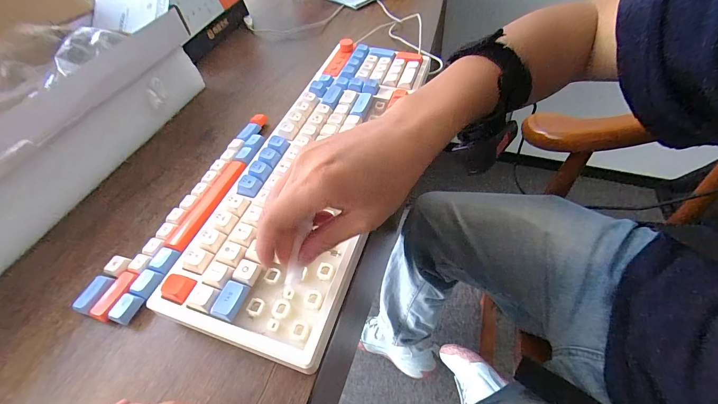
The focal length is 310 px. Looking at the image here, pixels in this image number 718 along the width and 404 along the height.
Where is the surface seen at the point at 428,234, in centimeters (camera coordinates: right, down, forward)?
(13.4, 6.3, 59.9)

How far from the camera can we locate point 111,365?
0.24 metres

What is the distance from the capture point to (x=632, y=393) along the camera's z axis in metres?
0.30

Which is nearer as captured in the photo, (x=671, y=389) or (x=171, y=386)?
(x=171, y=386)

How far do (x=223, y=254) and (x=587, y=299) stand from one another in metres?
0.41

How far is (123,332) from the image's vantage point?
25.3 centimetres

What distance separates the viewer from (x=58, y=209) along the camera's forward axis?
31.2 cm

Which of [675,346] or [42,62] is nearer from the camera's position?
[675,346]

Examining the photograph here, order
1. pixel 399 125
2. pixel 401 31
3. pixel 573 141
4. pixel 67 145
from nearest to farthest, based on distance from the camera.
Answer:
pixel 399 125 → pixel 67 145 → pixel 573 141 → pixel 401 31

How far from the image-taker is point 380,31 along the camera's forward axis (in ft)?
1.77

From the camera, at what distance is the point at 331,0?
0.68 metres

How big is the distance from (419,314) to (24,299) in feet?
2.18

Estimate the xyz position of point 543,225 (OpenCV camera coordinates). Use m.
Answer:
(0.271, 0.035, 0.458)

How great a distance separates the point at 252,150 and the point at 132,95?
0.543ft

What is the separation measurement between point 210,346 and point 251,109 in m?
0.31

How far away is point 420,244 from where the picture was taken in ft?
2.02

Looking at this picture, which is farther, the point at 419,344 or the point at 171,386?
the point at 419,344

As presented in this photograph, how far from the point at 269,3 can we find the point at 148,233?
63.1cm

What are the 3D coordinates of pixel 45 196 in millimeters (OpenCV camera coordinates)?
(-305, -5, 302)

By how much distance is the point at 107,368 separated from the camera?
23.9 centimetres

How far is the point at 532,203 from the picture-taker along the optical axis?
49.5cm

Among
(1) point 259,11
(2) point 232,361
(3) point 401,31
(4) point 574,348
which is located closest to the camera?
(2) point 232,361

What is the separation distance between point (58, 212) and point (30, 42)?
0.24m
